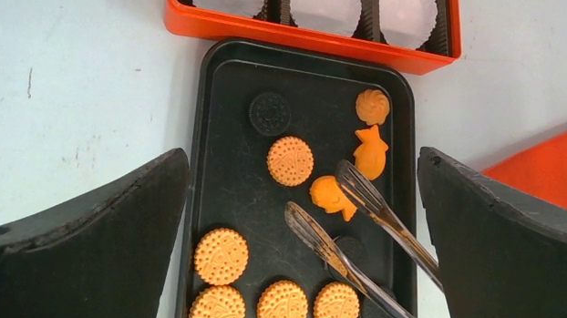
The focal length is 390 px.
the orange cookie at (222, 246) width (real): 4.7 cm.
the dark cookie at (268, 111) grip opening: 4.2 cm.
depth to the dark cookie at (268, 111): 39.1 cm.
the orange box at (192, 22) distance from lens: 34.8 cm.
